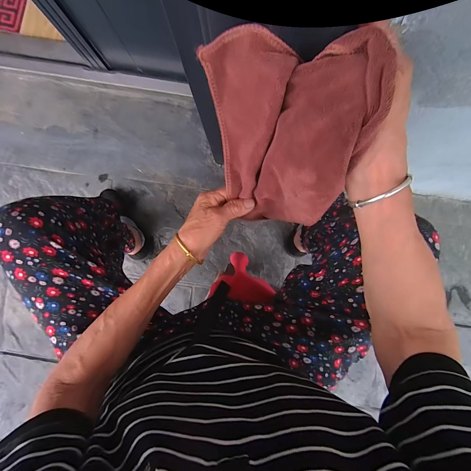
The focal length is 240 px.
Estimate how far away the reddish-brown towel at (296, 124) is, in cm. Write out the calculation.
Endpoints: (255, 24), (255, 220)
Real span ~ 21.9 cm
Span in the image = 220 - 24 = 196 px
Depth = focal length * real span / span in the image = 240 * 21.9 / 196 = 26.8 cm
